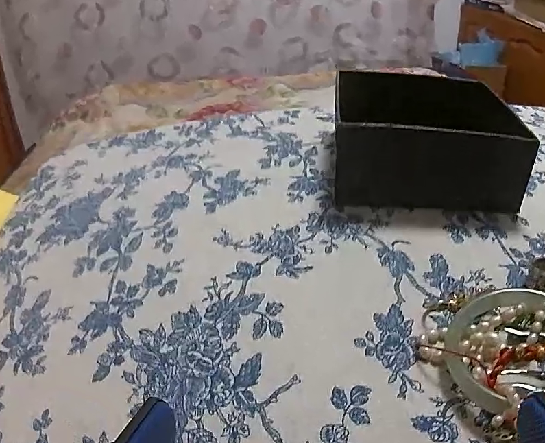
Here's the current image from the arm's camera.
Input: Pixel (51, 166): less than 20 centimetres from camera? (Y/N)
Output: N
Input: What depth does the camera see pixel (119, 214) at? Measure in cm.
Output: 28.6 centimetres
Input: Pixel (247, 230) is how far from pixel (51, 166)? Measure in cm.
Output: 24.4 centimetres
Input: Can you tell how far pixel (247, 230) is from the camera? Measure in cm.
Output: 25.6 centimetres
